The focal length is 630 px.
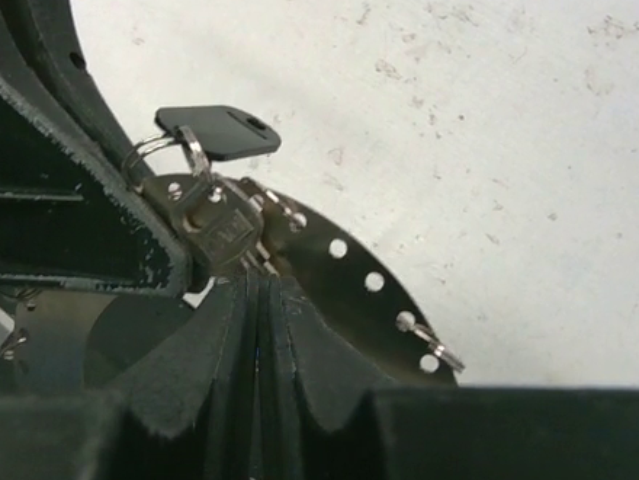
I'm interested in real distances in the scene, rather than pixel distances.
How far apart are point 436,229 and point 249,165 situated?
0.459ft

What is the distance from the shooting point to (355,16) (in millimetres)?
488

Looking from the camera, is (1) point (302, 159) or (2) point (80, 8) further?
(2) point (80, 8)

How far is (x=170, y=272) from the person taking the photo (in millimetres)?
154

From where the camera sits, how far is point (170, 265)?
0.153 m

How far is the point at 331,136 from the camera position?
0.461 metres

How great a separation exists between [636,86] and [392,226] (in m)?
0.208

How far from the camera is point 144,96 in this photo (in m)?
0.473

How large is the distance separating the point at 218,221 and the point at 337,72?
1.137 ft

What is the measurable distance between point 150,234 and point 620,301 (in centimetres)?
36.3

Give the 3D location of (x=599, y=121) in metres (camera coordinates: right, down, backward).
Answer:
(0.198, -0.085, -0.461)

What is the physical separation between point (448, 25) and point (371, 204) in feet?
0.517

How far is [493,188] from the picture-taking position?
448 mm

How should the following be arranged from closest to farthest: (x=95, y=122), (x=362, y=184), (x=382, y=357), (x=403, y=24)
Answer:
(x=382, y=357), (x=95, y=122), (x=362, y=184), (x=403, y=24)

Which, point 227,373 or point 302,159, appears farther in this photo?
point 302,159

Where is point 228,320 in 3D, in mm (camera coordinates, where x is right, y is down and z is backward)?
(-15, 13, -105)

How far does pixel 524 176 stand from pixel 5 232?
0.368m

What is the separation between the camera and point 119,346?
0.609 ft

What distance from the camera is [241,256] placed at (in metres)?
0.153

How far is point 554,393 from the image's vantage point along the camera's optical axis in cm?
3.7

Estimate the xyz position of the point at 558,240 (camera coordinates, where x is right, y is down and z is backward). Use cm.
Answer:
(16.0, 0.0, -43.7)

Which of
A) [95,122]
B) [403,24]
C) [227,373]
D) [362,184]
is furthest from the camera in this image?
[403,24]

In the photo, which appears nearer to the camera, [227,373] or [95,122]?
[227,373]
